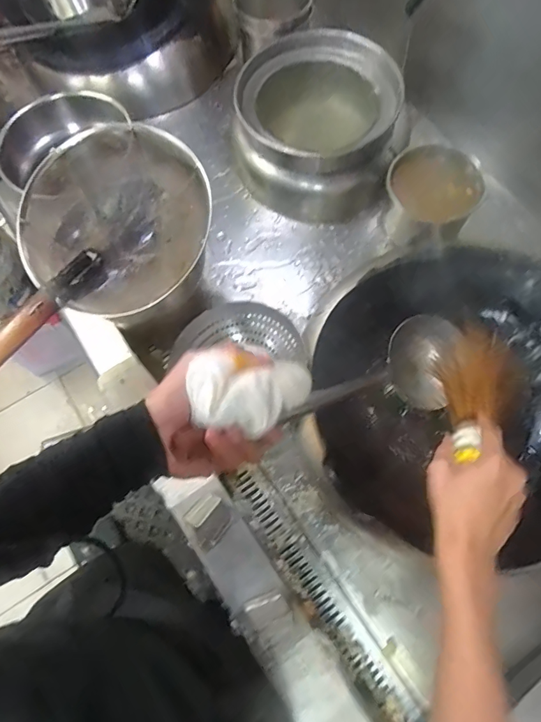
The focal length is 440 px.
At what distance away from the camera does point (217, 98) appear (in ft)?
3.472

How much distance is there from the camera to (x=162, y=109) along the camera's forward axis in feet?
3.595

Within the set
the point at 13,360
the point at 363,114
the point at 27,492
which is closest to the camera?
the point at 27,492

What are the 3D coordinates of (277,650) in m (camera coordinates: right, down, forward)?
(0.010, 0.398, 0.611)

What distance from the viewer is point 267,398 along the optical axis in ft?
1.194

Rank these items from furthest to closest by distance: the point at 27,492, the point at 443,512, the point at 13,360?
1. the point at 13,360
2. the point at 443,512
3. the point at 27,492

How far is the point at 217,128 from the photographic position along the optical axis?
1.057 metres

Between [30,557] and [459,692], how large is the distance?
35.4 centimetres

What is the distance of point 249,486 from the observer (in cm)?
76.1

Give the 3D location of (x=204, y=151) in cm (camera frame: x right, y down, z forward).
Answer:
(-15.8, -49.9, 106.0)

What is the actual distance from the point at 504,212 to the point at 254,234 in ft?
1.734

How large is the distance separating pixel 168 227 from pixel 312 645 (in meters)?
0.646

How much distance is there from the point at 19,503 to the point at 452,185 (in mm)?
843

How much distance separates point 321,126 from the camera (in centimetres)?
90.9

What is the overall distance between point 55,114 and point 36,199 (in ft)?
0.741

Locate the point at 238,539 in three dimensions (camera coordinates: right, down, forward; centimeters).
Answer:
(-4.7, 26.7, 66.5)

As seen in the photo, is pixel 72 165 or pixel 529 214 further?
pixel 529 214

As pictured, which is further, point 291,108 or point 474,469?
point 291,108

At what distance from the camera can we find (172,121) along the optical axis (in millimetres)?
1067

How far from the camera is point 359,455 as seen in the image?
2.270ft

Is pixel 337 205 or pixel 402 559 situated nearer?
pixel 402 559

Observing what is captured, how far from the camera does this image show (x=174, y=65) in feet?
3.368

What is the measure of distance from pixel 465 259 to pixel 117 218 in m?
0.550
